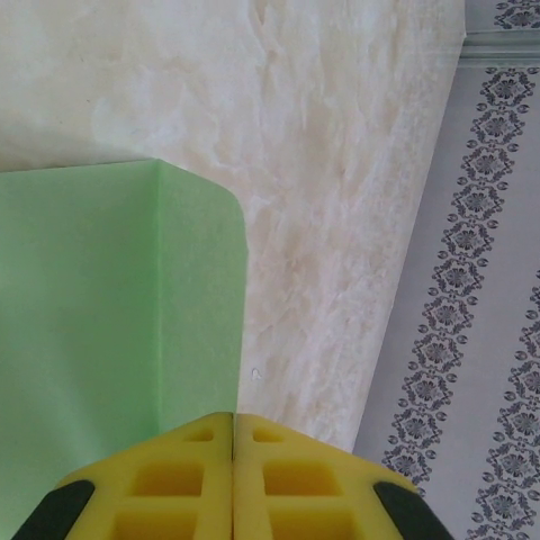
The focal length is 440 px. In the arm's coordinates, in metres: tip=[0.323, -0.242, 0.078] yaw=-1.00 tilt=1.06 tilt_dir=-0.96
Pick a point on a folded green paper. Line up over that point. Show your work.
Folded green paper: at (25, 327)
Going straight down, the gripper lands at: (42, 353)
Gap right in the image ≈ -0.004 m
Gap up in the image ≈ 0.010 m
Image right, in the arm's axes = (cos(yaw), sin(yaw)) = (cos(-1.00), sin(-1.00)) = (0.540, -0.841)
Image up, in the arm's axes = (-sin(yaw), cos(yaw)) = (0.841, 0.540)
Move = gap right × image right + gap up × image up = -0.004 × (0.540, -0.841) + 0.010 × (0.841, 0.540) = (0.006, 0.009) m
New position = tip + move = (0.323, -0.242) + (0.006, 0.009) = (0.329, -0.233) m
Length of the move = √(0.006² + 0.009²) = 0.011 m
Lined up already (within 0.02 m)? 0.011 < 0.02, so yes
